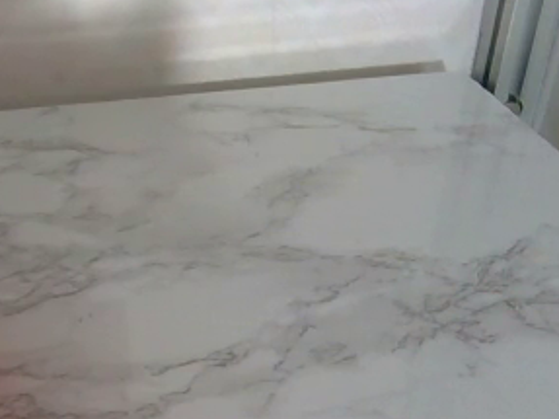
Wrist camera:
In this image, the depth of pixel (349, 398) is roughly twenty-six centimetres.
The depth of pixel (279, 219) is thirty-five centimetres.
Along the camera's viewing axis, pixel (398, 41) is fifty-three centimetres out.
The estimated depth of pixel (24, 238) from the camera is thirty-three centimetres.
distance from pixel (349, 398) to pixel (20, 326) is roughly twelve centimetres
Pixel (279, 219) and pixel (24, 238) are eleven centimetres apart.
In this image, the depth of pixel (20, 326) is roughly twenty-eight centimetres.
